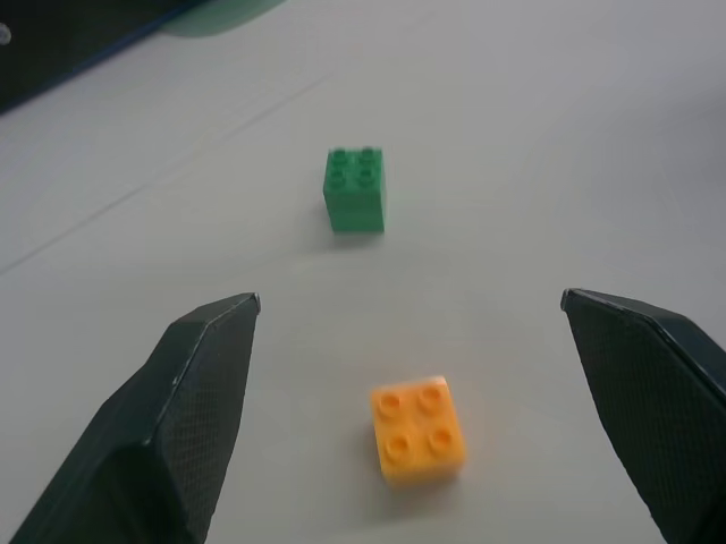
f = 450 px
the point at (436, 377) camera distance ... 19.5 cm
estimated depth of the point at (641, 387) ... 7.3 cm
the point at (436, 377)–the point at (346, 219) distance ... 10.2 cm
camera-to-point at (622, 376) distance ... 7.9 cm
